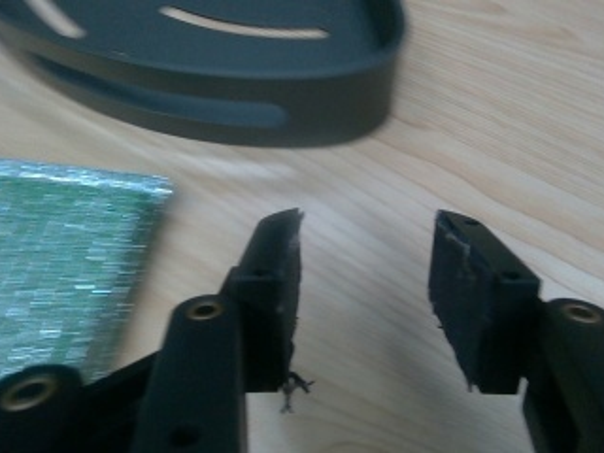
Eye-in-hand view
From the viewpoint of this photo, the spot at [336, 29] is 20.7 centimetres away.
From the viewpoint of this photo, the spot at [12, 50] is 18.8 centimetres away.
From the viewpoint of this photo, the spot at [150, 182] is 16.1 centimetres away.
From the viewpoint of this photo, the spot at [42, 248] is 15.0 centimetres away.
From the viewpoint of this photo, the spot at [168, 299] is 14.9 centimetres away.
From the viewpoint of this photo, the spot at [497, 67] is 19.2 centimetres away.
